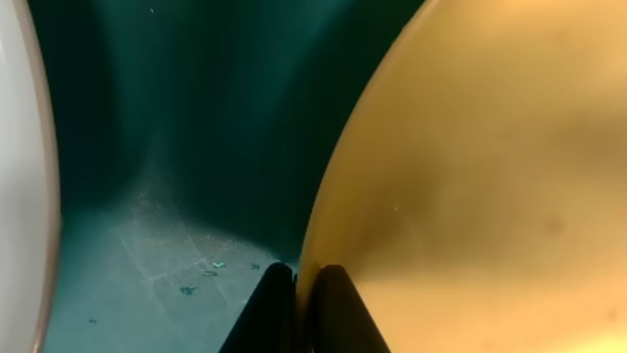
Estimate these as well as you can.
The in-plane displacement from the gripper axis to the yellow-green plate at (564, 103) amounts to 4.6 cm to the right and 3.2 cm up.
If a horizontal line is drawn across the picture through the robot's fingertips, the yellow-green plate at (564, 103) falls above it.
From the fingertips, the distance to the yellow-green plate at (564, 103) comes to 5.7 cm.
